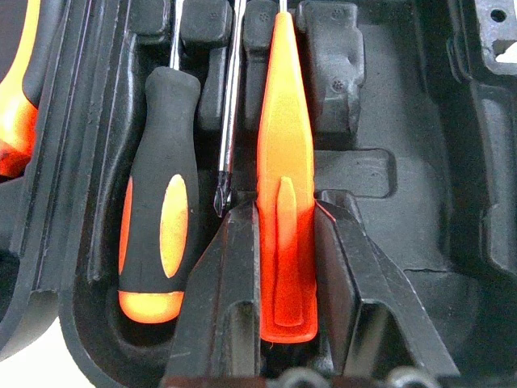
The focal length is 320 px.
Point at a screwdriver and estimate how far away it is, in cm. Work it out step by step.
Pixel: (158, 230)
Endpoints: (134, 160), (195, 163)
Apparent size = sqrt((195 - 134)^2 + (163 - 160)^2) = 61 px
Actual size ≈ 1.8 cm
Distance = focal length * actual size / apparent size = 320 * 1.8 / 61 = 9.4 cm
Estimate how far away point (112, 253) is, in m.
0.097
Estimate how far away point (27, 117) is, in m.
0.095
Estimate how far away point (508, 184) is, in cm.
9.7
